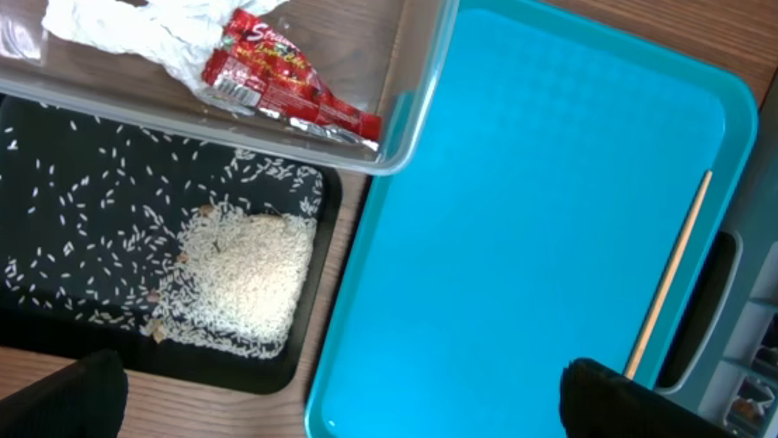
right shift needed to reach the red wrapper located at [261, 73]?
No
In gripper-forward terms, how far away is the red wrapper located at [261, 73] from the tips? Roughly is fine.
The red wrapper located at [261, 73] is 0.26m ahead.
